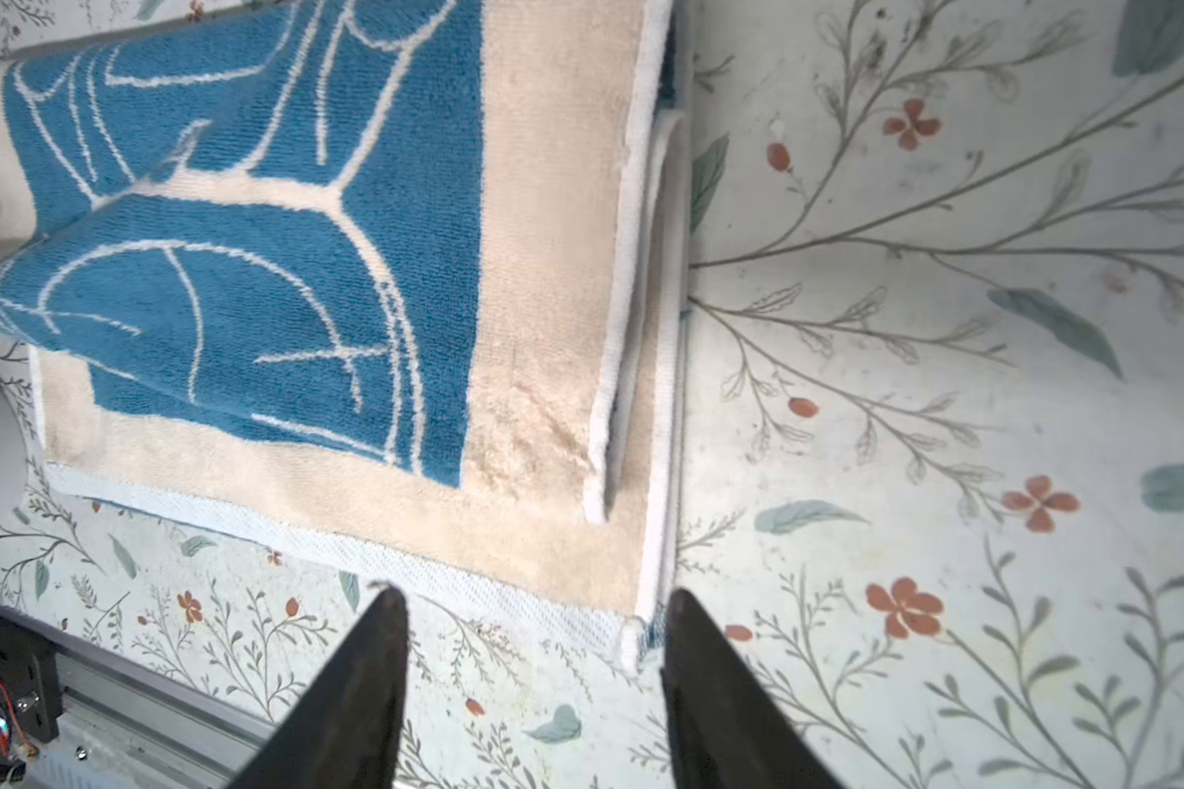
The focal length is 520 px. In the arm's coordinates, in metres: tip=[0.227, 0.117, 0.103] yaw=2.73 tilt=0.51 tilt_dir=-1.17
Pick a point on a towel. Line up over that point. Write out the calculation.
Towel: pixel (270, 229)
Where the gripper would land: (623, 457)
Offset right in the image ≈ -0.121 m
Offset up in the image ≈ 0.068 m
Image right, in the arm's axes = (cos(yaw), sin(yaw)) = (cos(2.73), sin(2.73)) = (-0.916, 0.400)
Image up, in the arm's axes = (-sin(yaw), cos(yaw)) = (-0.400, -0.916)
Move = offset right * image right + offset up * image up = -0.121 * (-0.916, 0.400) + 0.068 * (-0.400, -0.916) = (0.084, -0.111) m
Goal = tip + move = (0.227, 0.117) + (0.084, -0.111) = (0.311, 0.006) m
Length of the move = sqrt(0.084^2 + (-0.111)^2) = 0.139 m
Lined up before moving (within 0.02 m)? 0.139 >= 0.02, so no
